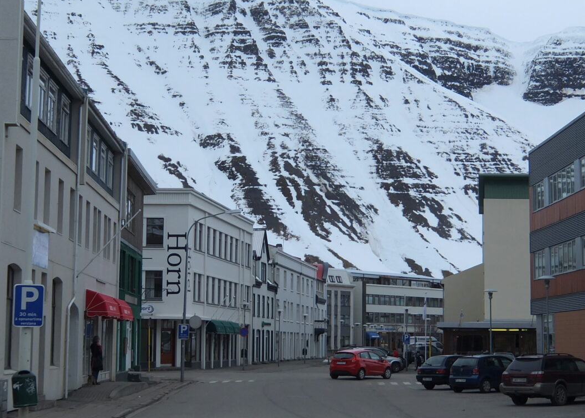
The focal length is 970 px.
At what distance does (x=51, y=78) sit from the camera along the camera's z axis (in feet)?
89.3

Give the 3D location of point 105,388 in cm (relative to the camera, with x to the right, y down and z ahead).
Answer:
(-632, 607, 3298)

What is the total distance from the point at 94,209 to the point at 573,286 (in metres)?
22.0

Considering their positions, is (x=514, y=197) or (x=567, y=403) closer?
(x=567, y=403)

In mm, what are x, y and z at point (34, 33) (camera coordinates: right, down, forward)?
(-6202, -4225, 23255)

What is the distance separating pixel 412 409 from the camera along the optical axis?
26748 mm

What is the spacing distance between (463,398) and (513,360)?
3.76 meters

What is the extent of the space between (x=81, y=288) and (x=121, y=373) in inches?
417

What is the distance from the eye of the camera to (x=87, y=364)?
35834 millimetres

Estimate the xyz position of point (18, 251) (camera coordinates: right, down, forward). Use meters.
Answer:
(-6.59, 1.01, 23.39)

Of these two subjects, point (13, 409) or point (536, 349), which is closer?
point (13, 409)

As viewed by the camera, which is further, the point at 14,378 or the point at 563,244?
the point at 563,244

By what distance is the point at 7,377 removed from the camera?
2202 centimetres

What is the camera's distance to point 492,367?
118 feet

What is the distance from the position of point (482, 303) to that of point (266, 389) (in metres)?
42.7

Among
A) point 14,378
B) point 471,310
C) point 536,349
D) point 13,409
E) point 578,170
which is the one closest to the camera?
point 14,378

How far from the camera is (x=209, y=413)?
80.2ft

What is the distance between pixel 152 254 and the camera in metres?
65.5

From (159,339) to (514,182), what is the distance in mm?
28073

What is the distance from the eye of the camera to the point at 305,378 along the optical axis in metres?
50.1

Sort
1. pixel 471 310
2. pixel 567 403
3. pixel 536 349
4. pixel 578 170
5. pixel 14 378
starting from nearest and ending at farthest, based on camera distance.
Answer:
pixel 14 378, pixel 567 403, pixel 578 170, pixel 536 349, pixel 471 310

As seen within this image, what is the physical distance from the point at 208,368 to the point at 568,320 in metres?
30.2

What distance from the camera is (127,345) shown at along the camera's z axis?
4684 centimetres
